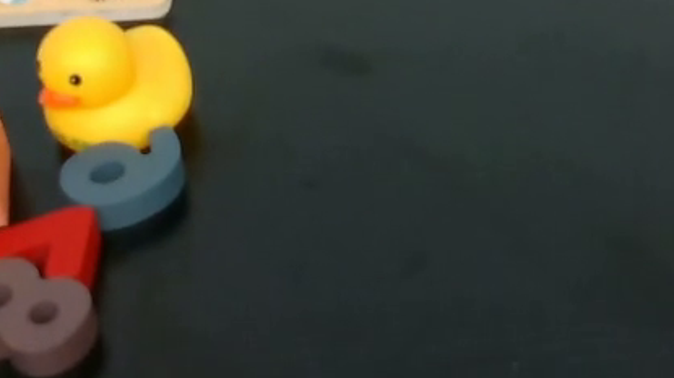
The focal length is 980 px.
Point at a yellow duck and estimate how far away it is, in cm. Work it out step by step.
Location: (117, 83)
Edge pixels: (43, 84), (192, 80)
Size in pixels = sqrt((192 - 43)**2 + (84 - 80)**2) = 149 px
True size ~ 4.8 cm
Depth = focal length * true size / size in pixels = 980 * 4.8 / 149 = 31.6 cm
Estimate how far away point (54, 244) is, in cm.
27.8
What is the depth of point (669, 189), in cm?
31.9
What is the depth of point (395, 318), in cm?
27.6
